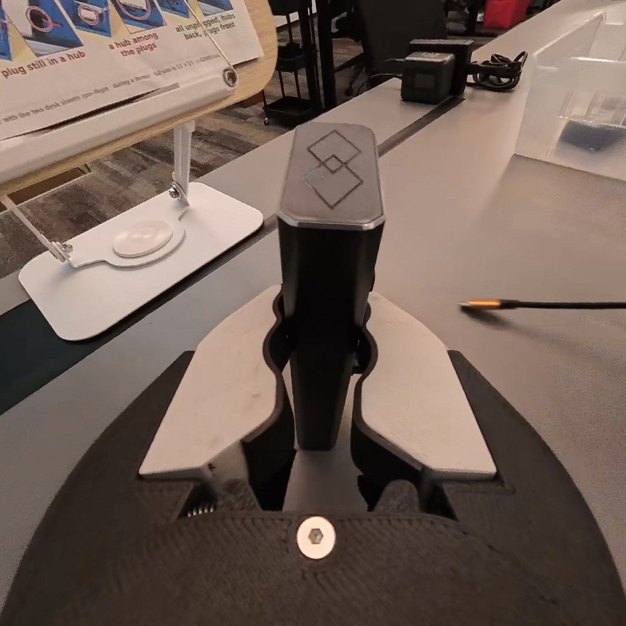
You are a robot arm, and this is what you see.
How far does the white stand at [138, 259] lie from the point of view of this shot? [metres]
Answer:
0.332 m
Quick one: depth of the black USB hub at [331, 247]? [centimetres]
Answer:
7.5 cm
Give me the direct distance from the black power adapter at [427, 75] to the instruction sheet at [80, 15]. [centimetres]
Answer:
49.0 cm
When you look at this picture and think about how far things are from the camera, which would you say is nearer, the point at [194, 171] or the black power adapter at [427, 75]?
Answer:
The black power adapter at [427, 75]
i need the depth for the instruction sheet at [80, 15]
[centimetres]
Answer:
19.8 cm
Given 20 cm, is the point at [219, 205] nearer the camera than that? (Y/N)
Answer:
N
